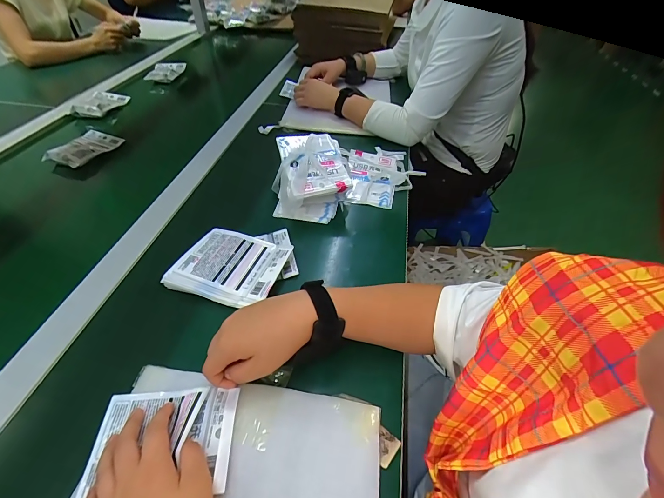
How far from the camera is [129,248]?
137.1 cm

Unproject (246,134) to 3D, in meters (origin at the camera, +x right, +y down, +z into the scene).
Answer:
(-0.203, -0.271, 0.763)

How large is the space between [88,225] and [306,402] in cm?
193.4

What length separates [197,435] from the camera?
313 millimetres

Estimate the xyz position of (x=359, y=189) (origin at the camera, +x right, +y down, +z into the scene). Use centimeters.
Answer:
(5.3, -11.4, 61.4)

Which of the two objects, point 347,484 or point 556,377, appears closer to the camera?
point 556,377

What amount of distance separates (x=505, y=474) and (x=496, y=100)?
774 mm

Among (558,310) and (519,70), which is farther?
(519,70)

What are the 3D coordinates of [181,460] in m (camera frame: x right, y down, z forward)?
(-0.129, 0.182, 0.277)

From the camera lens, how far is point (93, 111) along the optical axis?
79.0 centimetres

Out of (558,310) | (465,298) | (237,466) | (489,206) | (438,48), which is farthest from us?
(489,206)

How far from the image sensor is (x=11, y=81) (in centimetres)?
103.2

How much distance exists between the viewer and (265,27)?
1.332 meters

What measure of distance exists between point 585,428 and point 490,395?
3.68 inches

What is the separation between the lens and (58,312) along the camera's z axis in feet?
4.345

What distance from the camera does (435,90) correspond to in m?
0.666

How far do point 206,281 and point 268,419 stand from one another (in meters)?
0.201

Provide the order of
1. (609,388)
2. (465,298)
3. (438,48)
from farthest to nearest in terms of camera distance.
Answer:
1. (438,48)
2. (465,298)
3. (609,388)

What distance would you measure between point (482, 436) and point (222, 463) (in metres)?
0.243

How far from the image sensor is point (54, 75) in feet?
3.570

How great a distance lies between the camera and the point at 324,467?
30.5cm

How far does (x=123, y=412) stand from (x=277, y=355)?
0.174m

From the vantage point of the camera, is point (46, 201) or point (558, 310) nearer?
point (558, 310)
